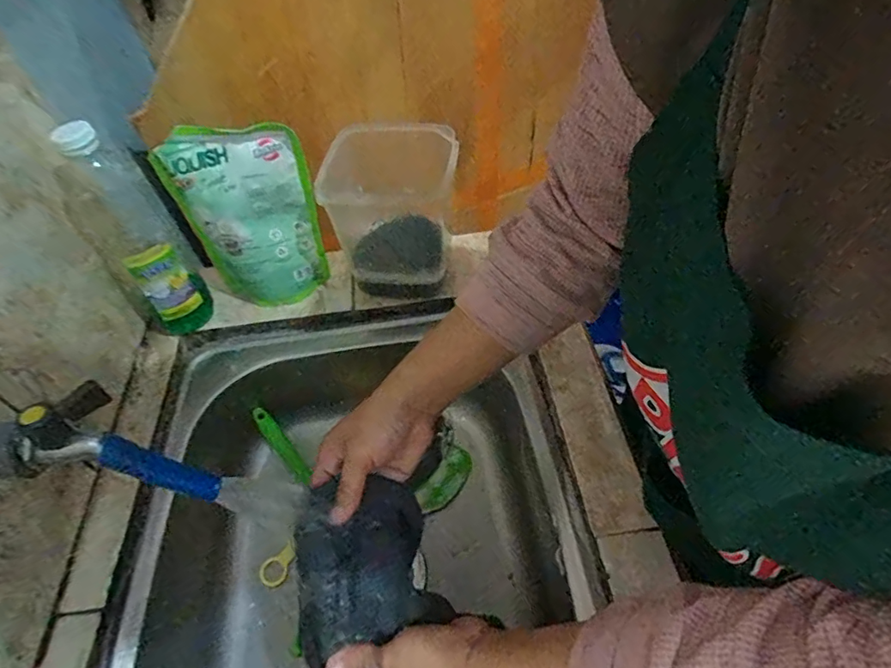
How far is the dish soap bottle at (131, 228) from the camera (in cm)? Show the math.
Endpoints: (68, 121), (198, 330)
Physical size ≈ 24.8 cm
Apparent size = √((198 - 68)² + (330 - 121)²) = 246 px
Focal length ≈ 510 px
Depth = focal length · physical size / apparent size = 510 · 24.8 / 246 = 51.4 cm
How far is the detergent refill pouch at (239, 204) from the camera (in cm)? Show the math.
Endpoints: (189, 125), (299, 302)
Physical size ≈ 21.8 cm
Apparent size = √((299 - 189)² + (302 - 125)²) = 208 px
Depth = focal length · physical size / apparent size = 510 · 21.8 / 208 = 53.5 cm
